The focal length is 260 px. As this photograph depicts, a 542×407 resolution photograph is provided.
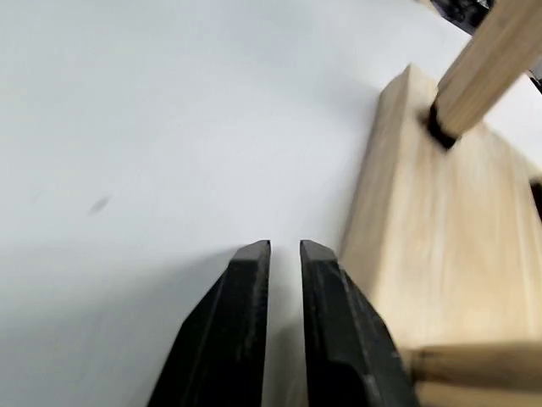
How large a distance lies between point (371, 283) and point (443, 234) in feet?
0.176

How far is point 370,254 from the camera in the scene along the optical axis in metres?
0.107

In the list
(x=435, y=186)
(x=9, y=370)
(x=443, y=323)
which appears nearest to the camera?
(x=9, y=370)

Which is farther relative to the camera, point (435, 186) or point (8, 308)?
point (435, 186)

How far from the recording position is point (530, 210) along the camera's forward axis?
17.6cm

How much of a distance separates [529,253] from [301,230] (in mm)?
143

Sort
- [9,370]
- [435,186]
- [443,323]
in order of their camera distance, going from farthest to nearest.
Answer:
[435,186] → [443,323] → [9,370]

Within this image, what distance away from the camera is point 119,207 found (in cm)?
9.2

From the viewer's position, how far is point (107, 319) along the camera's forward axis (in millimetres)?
77

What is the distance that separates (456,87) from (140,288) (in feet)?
0.633

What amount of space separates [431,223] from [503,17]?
0.375 ft

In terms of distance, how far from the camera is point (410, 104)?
158mm

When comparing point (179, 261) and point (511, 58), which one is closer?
point (179, 261)

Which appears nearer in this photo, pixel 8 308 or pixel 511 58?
pixel 8 308

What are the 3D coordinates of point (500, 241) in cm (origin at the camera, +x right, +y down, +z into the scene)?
(12.3, 1.0, 14.2)

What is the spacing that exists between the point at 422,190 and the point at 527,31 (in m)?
0.089

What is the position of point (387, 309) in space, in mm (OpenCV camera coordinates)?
(39, 31, 91)

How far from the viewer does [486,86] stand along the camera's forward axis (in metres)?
0.140

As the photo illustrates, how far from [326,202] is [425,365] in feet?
0.265

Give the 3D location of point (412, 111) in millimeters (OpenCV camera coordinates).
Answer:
(82, -67, 156)

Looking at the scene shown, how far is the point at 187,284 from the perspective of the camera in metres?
0.090

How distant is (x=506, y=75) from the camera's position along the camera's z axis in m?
0.133

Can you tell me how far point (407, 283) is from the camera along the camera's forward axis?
0.101 meters
